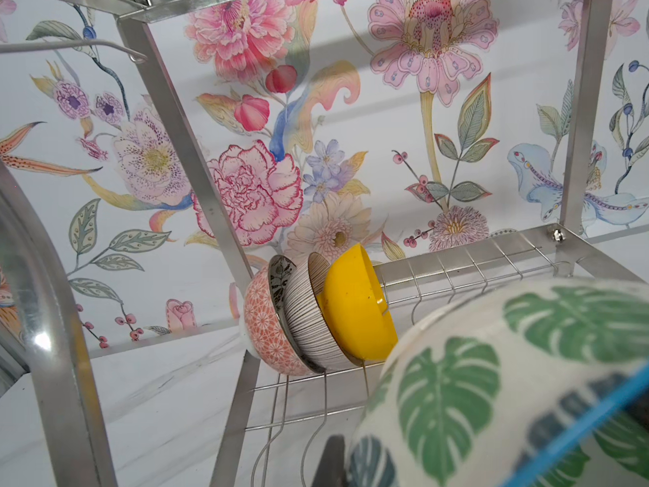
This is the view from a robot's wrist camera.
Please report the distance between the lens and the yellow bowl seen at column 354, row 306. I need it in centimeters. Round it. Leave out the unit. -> 28
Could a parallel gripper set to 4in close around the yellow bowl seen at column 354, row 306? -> yep
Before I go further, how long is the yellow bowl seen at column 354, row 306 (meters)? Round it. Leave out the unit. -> 0.09
